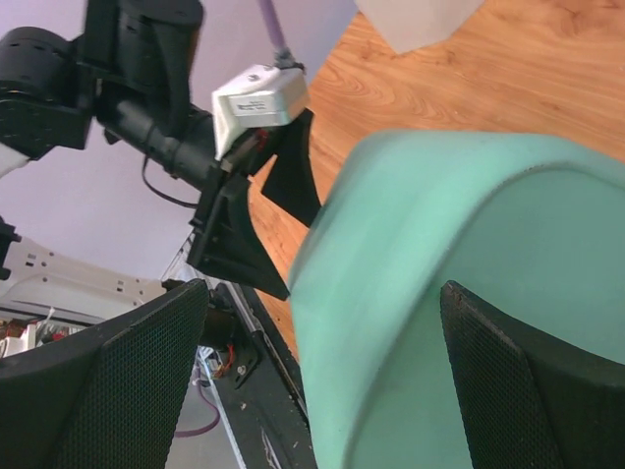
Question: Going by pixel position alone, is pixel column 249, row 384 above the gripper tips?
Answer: no

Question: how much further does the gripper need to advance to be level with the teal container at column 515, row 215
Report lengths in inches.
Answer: 0.2 inches

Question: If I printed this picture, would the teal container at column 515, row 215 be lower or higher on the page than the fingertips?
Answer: higher

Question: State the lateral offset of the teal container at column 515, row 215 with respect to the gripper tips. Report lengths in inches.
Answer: right 2.3 inches

